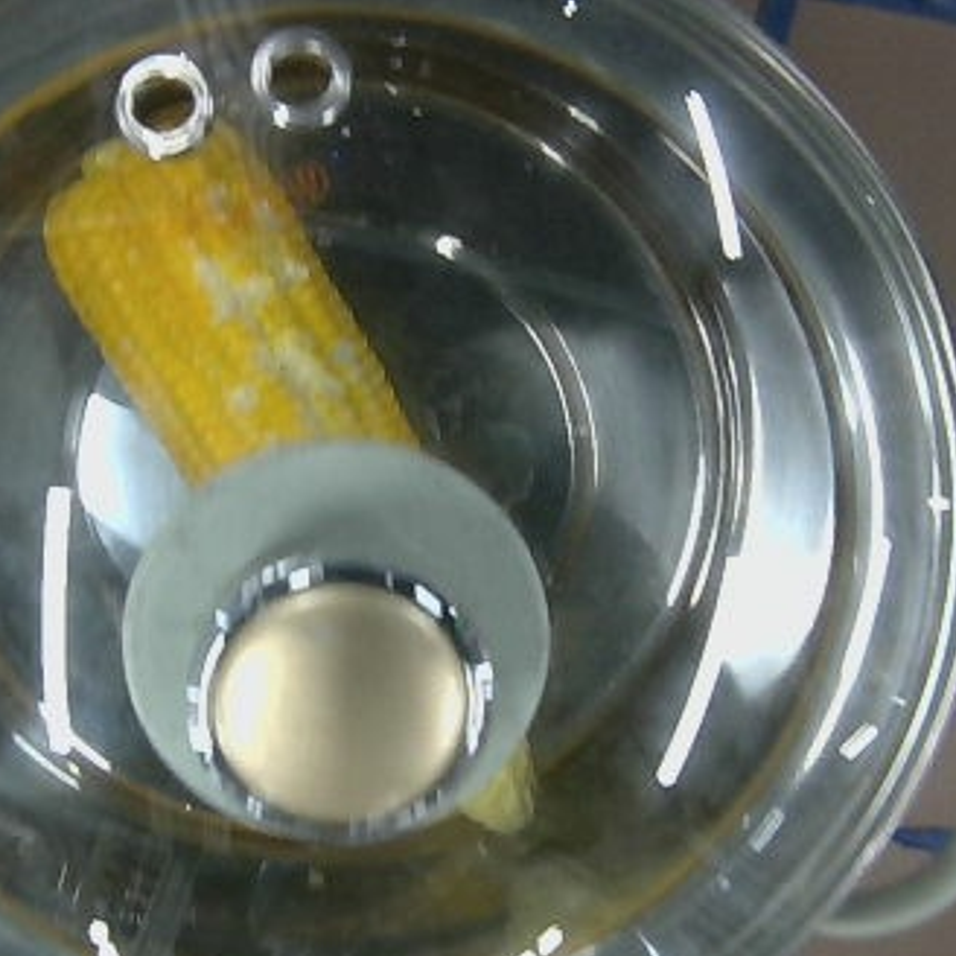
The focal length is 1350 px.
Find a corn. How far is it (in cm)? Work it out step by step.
Location: (196, 281)
Opposite edges: (117, 373), (318, 261)
Apparent size = sqrt((318 - 117)**2 + (373 - 261)**2) = 230 px
Real size ~ 5.0 cm
Distance from the camera = focal length * real size / apparent size = 1350 * 5.0 / 230 = 29.3 cm
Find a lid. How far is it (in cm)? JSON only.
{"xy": [377, 208], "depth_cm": 33.1}
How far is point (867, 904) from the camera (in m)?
0.291
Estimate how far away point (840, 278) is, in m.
0.252
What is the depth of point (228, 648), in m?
0.191
